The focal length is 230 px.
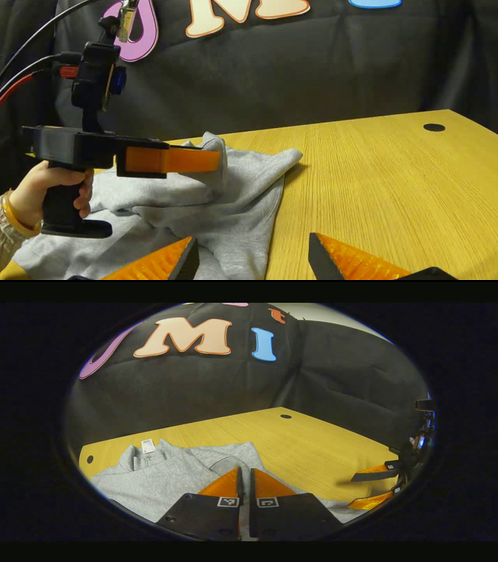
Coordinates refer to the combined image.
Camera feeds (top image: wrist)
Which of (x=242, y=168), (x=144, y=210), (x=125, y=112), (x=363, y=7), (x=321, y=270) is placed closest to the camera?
(x=321, y=270)

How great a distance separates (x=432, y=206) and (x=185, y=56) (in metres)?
0.736

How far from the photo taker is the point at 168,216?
0.916 ft

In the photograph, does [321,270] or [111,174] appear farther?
[111,174]

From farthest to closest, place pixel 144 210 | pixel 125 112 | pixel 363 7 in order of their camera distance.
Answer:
1. pixel 125 112
2. pixel 363 7
3. pixel 144 210

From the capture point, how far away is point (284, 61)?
1.927 ft

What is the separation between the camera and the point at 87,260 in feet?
0.666

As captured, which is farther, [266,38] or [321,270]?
[266,38]

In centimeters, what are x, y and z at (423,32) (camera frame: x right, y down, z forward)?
(51.5, -36.6, 43.0)

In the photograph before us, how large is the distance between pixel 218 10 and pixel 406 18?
1.842 ft

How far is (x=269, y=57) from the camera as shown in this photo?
0.592 meters

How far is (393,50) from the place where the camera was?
1.602 ft

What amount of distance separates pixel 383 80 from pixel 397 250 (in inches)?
21.34

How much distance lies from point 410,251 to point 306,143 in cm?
36.1

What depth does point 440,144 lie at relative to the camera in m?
0.315

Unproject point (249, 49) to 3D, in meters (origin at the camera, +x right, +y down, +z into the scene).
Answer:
(-0.001, -0.293, 0.595)

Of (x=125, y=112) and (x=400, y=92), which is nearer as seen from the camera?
(x=400, y=92)

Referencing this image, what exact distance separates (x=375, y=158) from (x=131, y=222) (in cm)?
41.7

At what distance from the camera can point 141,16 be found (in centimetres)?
61.3

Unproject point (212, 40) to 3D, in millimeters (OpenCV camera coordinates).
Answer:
(-110, -338, 607)

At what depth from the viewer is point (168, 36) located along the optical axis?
631 mm

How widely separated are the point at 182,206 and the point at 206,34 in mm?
559

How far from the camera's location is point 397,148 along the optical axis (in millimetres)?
358
